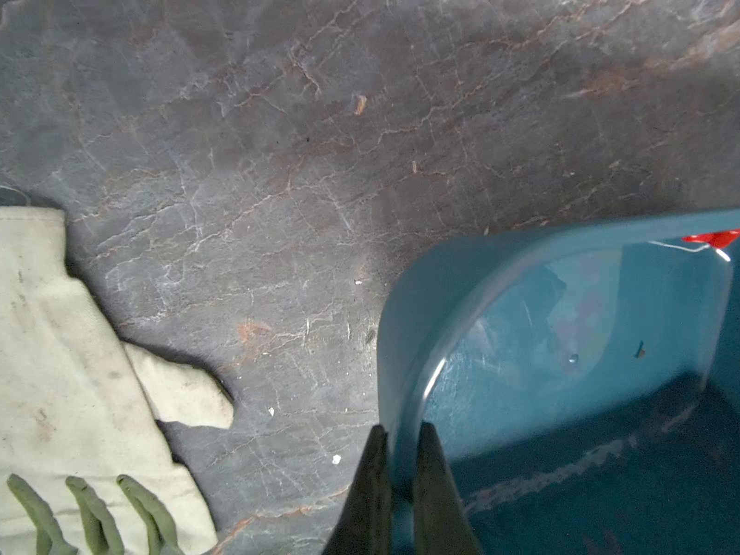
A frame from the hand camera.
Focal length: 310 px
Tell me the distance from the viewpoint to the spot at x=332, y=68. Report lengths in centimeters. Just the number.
14.9
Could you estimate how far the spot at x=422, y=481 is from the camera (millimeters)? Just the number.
72
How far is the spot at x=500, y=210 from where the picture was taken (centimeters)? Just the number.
16.7
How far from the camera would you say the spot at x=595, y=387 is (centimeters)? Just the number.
19.1
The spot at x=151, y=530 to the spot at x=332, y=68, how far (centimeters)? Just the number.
31.5
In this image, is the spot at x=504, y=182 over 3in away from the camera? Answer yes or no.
yes
